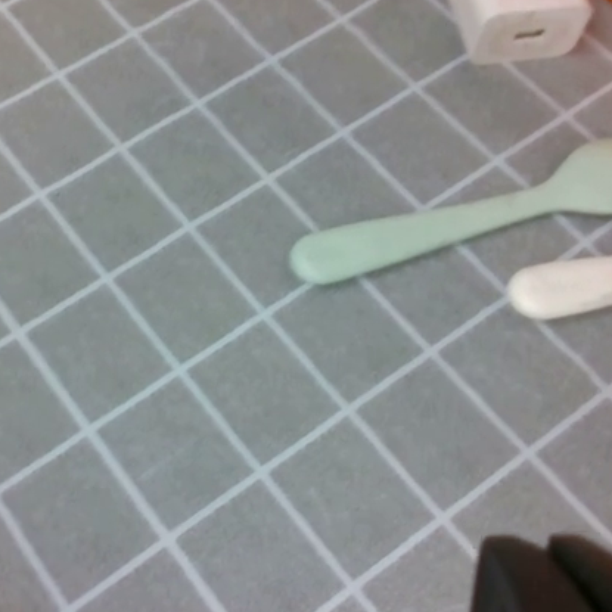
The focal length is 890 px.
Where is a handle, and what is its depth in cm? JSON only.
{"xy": [549, 291], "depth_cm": 32.8}
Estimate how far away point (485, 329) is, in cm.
33.2
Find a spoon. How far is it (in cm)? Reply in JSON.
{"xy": [608, 177], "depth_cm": 34.6}
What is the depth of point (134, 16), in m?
0.404
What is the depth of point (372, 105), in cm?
38.0
